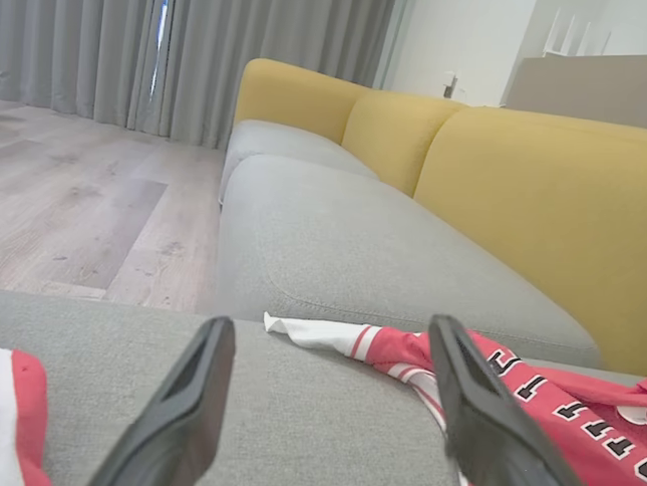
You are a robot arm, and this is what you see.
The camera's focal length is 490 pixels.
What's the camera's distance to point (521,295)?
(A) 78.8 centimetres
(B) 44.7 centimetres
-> A
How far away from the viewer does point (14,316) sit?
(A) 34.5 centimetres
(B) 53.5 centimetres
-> A
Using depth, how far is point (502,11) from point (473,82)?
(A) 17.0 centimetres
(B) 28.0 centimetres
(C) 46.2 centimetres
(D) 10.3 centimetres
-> B
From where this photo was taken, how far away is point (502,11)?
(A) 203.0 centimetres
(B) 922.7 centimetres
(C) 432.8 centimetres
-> A
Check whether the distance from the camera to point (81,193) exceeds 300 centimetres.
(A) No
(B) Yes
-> A
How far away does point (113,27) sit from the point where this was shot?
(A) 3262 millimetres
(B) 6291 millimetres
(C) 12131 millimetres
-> A
